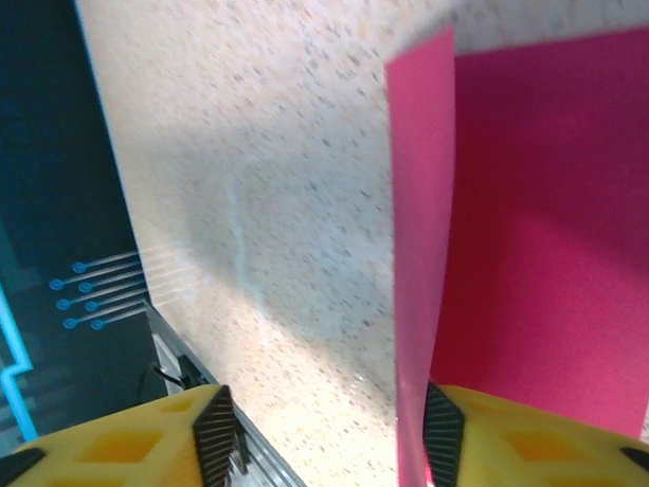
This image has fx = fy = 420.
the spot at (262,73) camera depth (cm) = 22.7
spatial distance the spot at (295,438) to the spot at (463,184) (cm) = 26.8
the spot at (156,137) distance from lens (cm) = 42.5
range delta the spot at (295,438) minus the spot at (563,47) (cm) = 22.3
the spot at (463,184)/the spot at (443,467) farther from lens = spot at (463,184)
